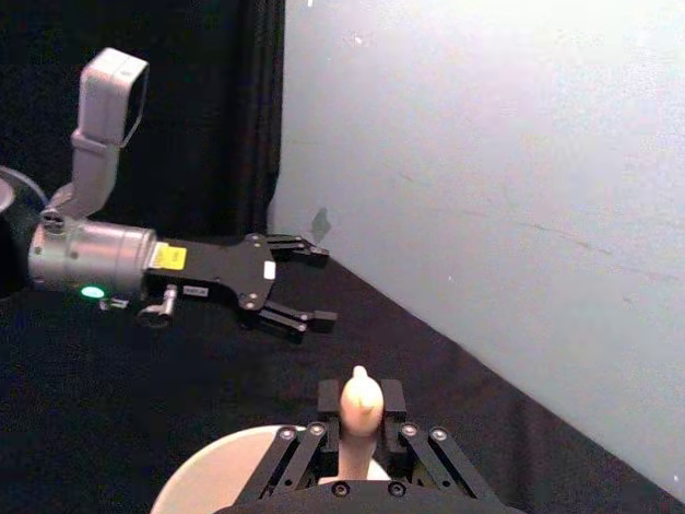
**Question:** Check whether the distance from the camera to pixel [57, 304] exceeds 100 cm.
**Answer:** no

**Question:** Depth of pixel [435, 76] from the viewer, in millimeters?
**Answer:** 560 mm

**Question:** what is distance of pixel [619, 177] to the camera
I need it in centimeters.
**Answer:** 38.6 cm

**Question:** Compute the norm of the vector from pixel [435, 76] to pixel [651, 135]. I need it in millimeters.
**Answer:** 276 mm

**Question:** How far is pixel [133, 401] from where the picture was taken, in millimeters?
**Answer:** 378 mm

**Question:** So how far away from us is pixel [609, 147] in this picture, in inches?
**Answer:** 15.4 in

